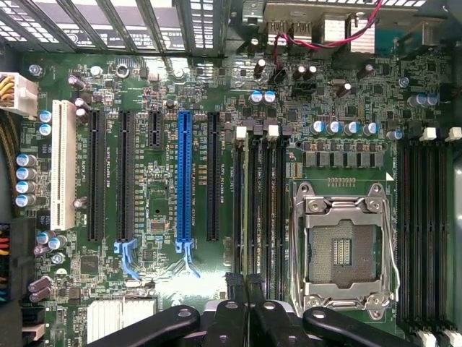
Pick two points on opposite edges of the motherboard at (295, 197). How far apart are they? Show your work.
Actual size ≈ 31.9 cm
Endpoints: (16, 200), (452, 196)
Apparent size = √((452 − 16)² + (200 − 196)²) = 436 px
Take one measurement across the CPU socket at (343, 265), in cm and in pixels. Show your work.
Actual size ≈ 8.3 cm
Endpoints: (343, 308), (345, 195)
Apparent size = √((345 − 343)² + (308 − 195)²) = 113 px
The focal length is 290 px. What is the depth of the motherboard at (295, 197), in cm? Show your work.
Distance = focal length × actual size / apparent size = 290 × 31.9 / 436 = 21.2 cm
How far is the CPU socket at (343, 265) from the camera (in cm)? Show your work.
Distance = focal length × actual size / apparent size = 290 × 8.3 / 113 = 21.3 cm
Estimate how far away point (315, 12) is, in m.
0.185
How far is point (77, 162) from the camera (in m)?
0.201
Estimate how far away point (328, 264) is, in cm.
21.0
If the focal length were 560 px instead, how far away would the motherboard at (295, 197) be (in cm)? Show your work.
Distance = focal length × actual size / apparent size = 560 × 31.9 / 436 = 41.0 cm
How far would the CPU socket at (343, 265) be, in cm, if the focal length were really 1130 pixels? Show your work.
Distance = focal length × actual size / apparent size = 1130 × 8.3 / 113 = 83.0 cm
